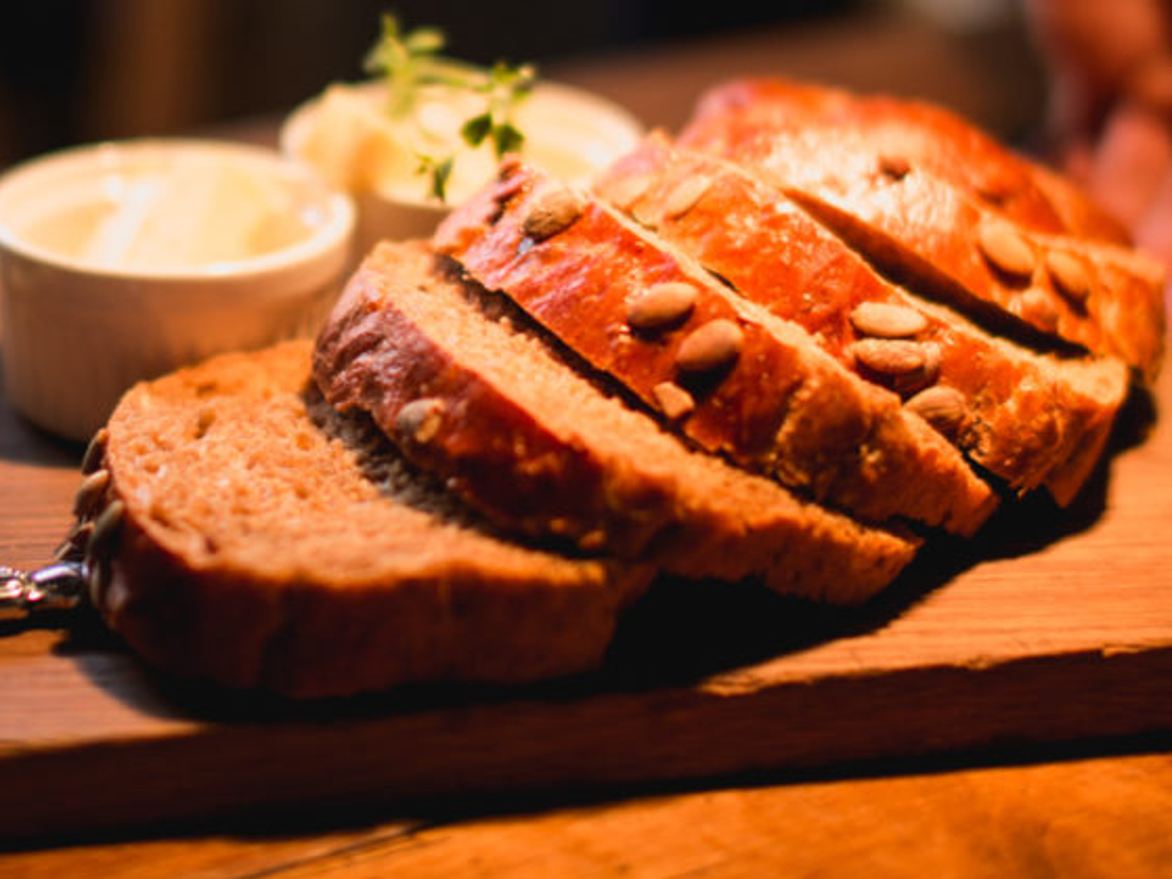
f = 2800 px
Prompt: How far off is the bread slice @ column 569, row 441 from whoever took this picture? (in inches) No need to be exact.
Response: It's 19 in away.

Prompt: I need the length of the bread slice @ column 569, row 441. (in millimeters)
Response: About 107 mm, I think.

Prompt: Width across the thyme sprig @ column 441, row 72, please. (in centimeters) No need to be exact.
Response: Somewhere near 4 cm.

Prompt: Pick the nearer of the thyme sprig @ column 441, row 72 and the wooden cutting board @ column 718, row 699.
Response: That would be the wooden cutting board.

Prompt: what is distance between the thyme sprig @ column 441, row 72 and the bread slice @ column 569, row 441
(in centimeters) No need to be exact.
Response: Estimated: 14 cm.

